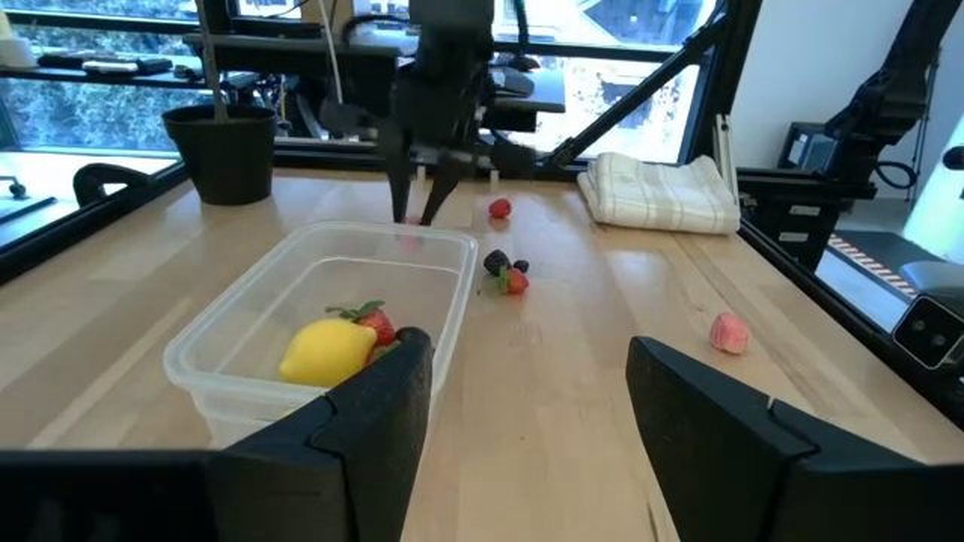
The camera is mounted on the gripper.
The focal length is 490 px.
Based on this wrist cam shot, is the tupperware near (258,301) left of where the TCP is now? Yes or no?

Yes.

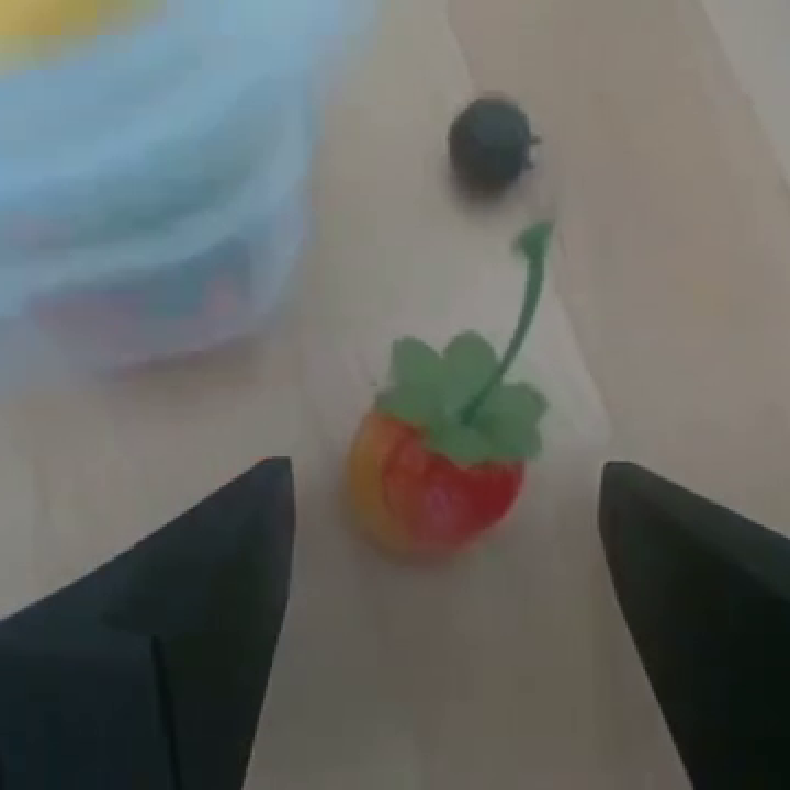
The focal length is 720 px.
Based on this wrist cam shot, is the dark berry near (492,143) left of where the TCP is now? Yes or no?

No.

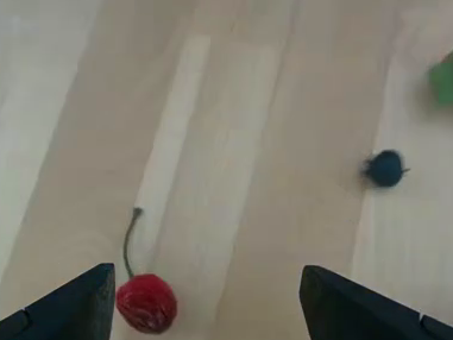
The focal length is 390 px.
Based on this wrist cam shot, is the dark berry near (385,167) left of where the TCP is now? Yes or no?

No.

